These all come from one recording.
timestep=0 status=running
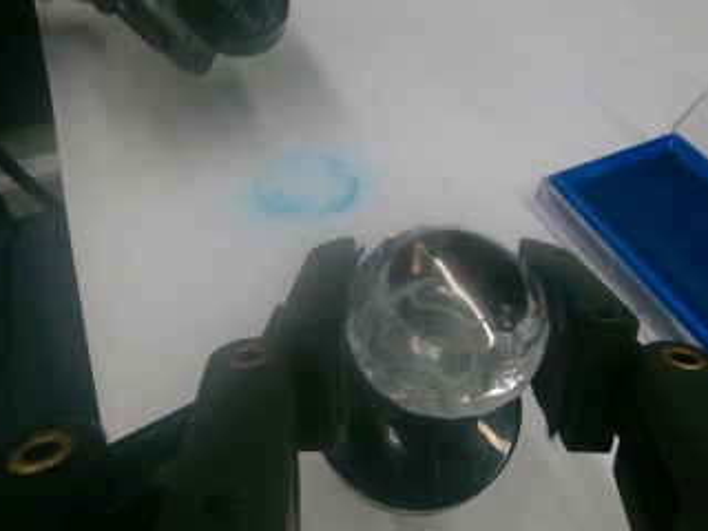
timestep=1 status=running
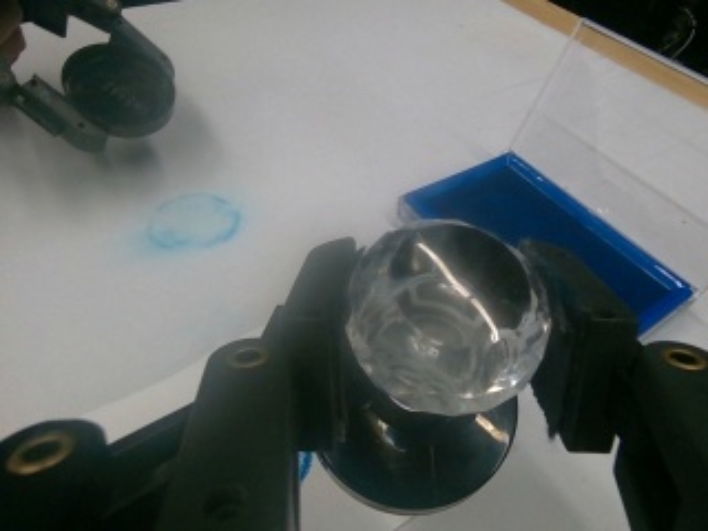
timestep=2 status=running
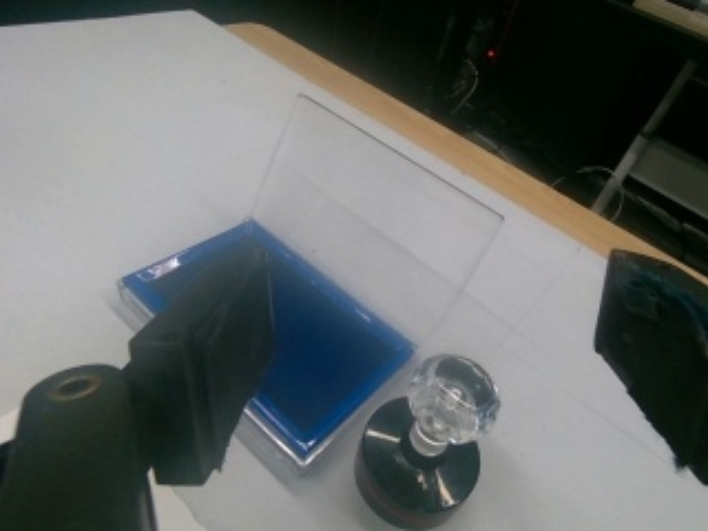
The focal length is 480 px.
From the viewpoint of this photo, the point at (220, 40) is 53.5 cm away.
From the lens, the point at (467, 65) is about 183.8 cm away.
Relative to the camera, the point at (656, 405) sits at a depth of 7.7 cm.
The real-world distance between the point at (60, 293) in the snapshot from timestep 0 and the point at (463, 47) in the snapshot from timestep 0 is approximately 27.1 cm.
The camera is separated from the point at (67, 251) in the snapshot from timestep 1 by 26.0 cm.
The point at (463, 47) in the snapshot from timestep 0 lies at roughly 31.1 cm from the camera.
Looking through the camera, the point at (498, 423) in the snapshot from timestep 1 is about 9.5 cm away.
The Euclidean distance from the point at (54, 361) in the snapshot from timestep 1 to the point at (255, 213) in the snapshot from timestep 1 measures 11.9 cm.
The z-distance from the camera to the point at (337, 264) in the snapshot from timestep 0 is 9.5 cm.
